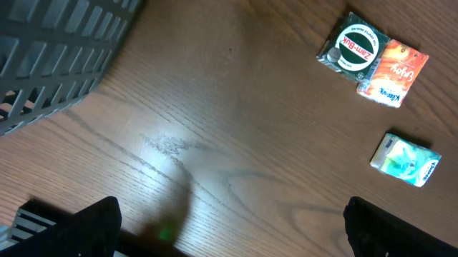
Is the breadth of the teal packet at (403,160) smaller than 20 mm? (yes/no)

No

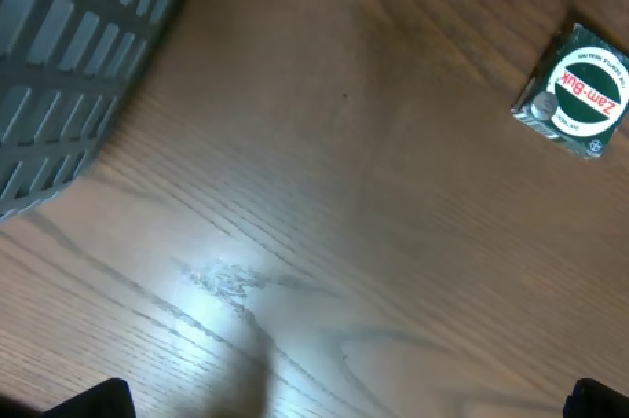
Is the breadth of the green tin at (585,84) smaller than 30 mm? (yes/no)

No

